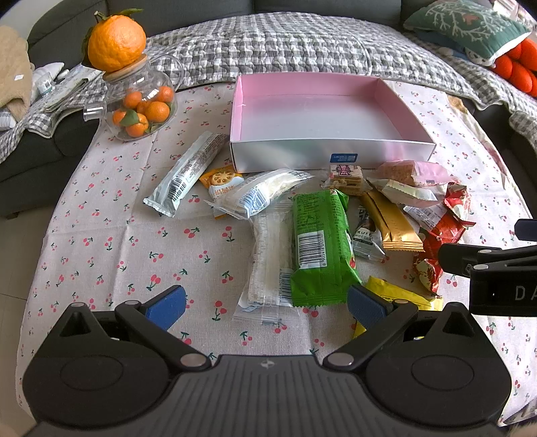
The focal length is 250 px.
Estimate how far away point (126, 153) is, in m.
0.347
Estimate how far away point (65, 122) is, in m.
0.427
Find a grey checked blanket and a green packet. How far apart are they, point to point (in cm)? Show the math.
Grey checked blanket: at (285, 47), depth ≈ 39.1 cm
Green packet: at (319, 245), depth ≈ 18.6 cm
Difference in the image plane ≈ 36.3 cm
Depth difference = 39.1 − 18.6 = 20.5 cm
Distance = √(difference in the image plane² + depth difference²) = √(36.3² + 20.5²) = 41.7 cm
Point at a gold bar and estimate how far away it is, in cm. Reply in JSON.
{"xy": [393, 222], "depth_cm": 19.8}
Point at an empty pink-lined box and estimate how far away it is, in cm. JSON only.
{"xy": [332, 153], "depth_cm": 26.1}
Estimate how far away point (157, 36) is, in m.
0.616
